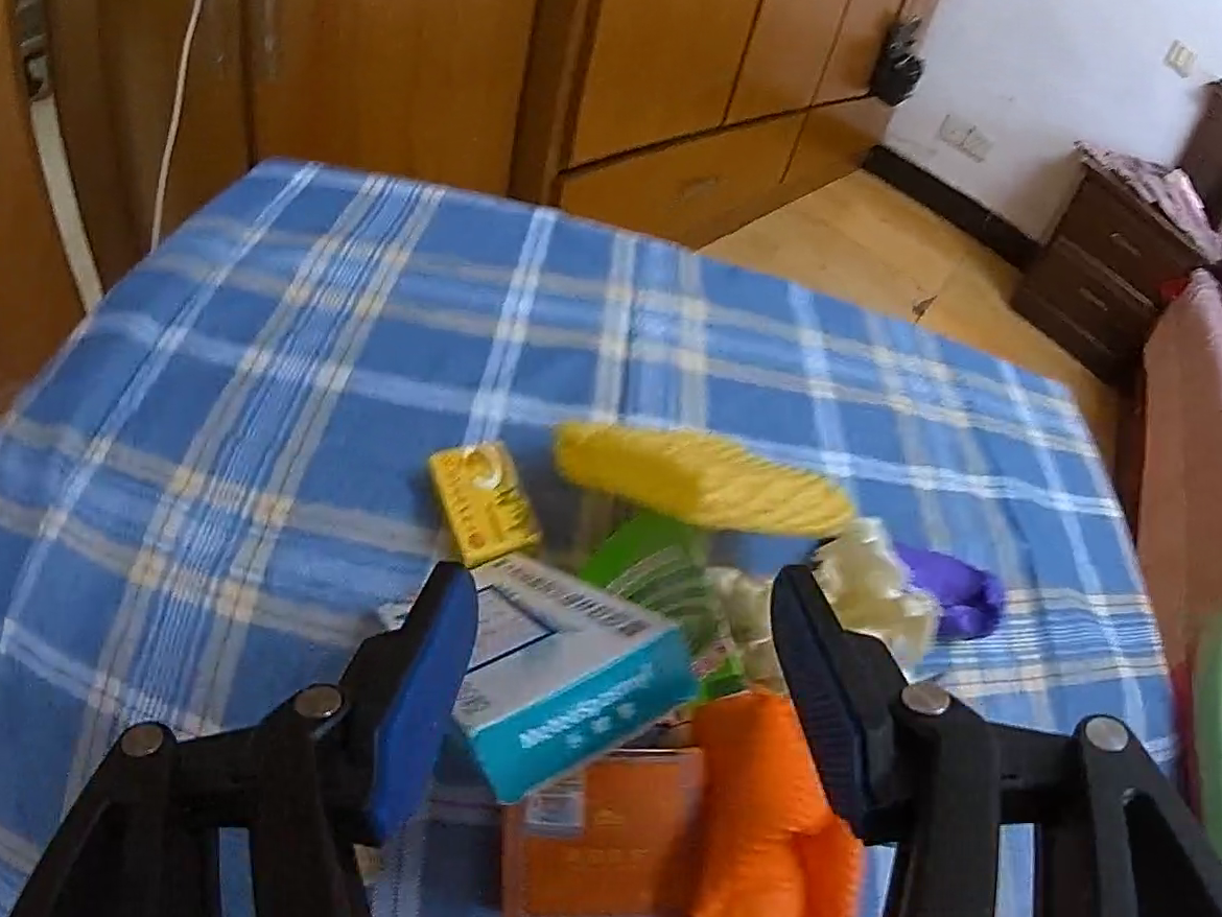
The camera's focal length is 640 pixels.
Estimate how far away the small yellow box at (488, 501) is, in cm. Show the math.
Actual size ~ 2.9 cm
Endpoints: (442, 517), (523, 490)
Size in pixels = sqrt((523 - 442)**2 + (517 - 490)**2) = 85 px
Distance from the camera = focal length * actual size / size in pixels = 640 * 2.9 / 85 = 21.8 cm
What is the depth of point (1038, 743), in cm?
6.6
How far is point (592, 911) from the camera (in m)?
0.102
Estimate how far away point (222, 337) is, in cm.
24.2
